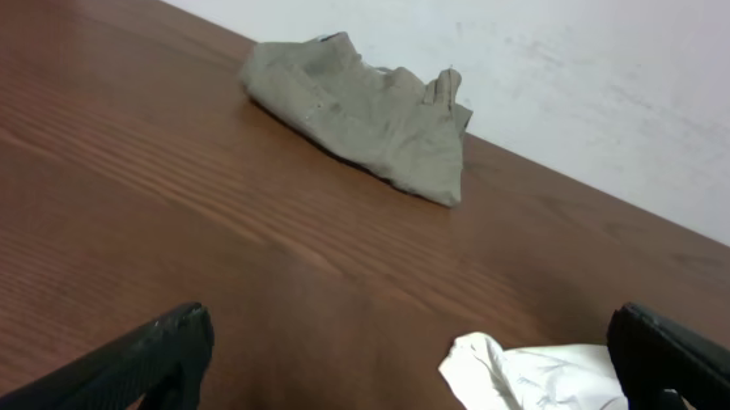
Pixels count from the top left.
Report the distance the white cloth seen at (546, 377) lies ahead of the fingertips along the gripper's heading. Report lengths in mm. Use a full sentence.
The gripper's remaining advance to be level with the white cloth seen at (546, 377) is 143 millimeters.

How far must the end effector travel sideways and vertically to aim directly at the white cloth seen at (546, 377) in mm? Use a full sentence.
The sideways and vertical offset from the gripper's axis to the white cloth seen at (546, 377) is 98 millimeters right and 198 millimeters down.

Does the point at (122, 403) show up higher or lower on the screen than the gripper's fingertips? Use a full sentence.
The point at (122, 403) is lower in the photo.

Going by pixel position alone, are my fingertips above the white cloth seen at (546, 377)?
Yes.

